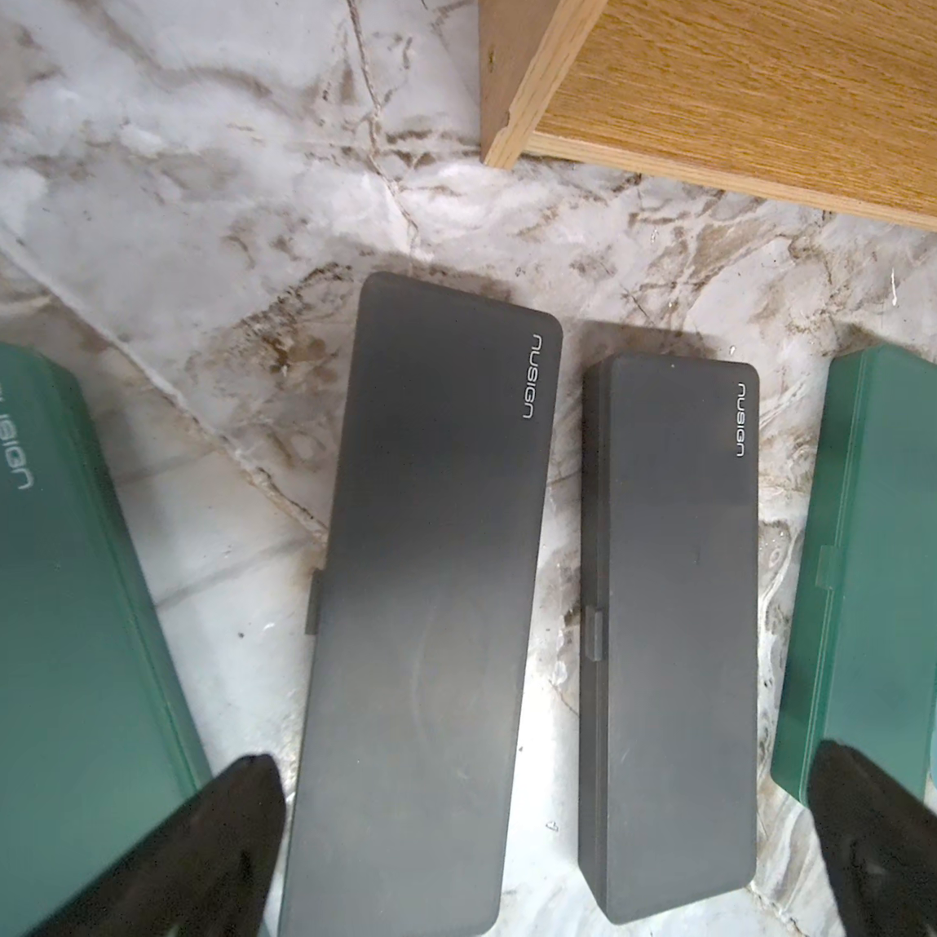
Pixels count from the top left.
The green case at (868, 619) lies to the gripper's right.
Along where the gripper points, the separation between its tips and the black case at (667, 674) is 89 millimeters.
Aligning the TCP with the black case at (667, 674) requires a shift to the right.
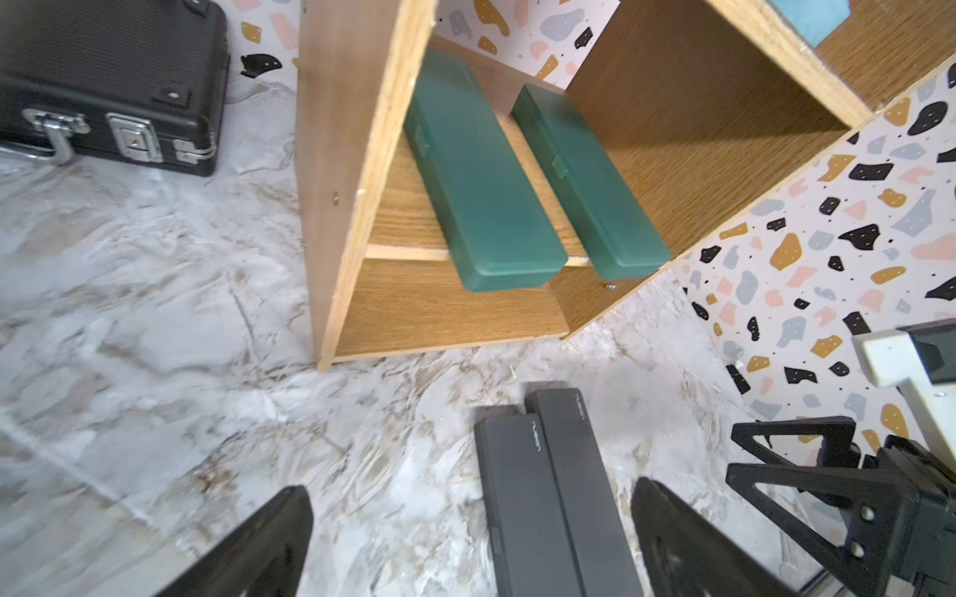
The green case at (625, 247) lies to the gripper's right.
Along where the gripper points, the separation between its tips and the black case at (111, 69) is 277 millimeters.
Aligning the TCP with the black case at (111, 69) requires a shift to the left.
